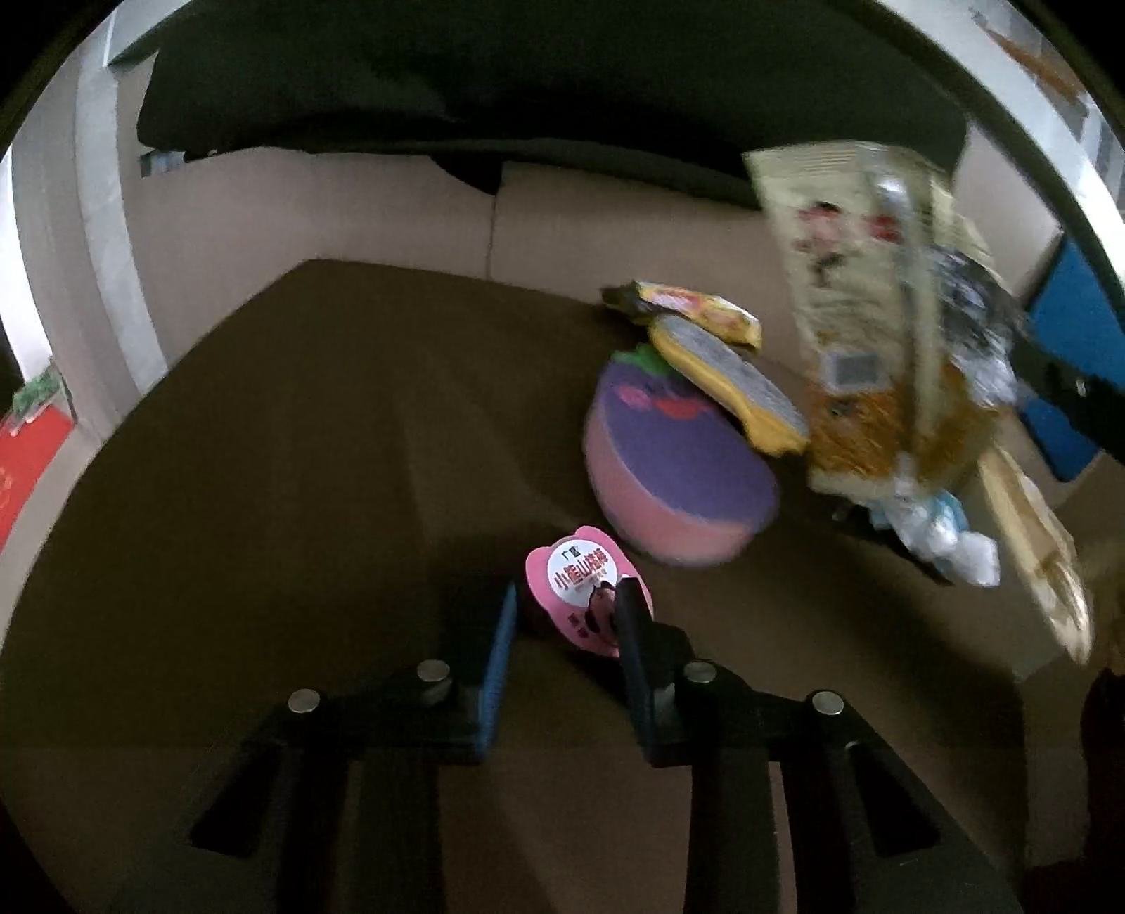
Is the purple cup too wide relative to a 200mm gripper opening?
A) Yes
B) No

B

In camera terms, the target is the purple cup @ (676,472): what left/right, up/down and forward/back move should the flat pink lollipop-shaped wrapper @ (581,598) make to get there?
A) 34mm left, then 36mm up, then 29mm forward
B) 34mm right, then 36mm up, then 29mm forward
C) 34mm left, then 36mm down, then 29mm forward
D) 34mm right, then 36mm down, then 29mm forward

B

